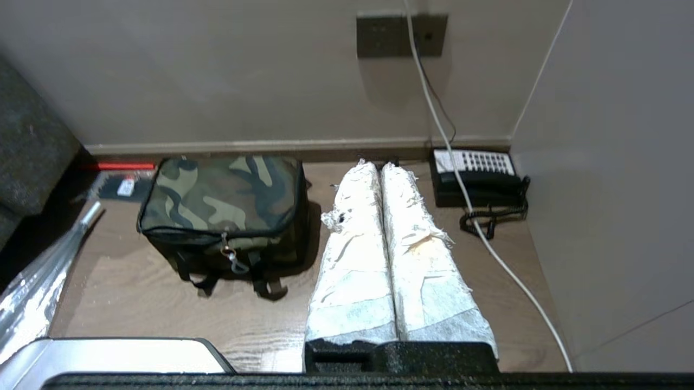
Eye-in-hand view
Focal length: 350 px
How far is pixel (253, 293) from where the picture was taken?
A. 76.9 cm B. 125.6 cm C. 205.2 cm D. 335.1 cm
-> A.
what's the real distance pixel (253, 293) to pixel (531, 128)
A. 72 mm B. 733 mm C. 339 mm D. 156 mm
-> B.
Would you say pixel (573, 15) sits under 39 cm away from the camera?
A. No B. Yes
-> A.
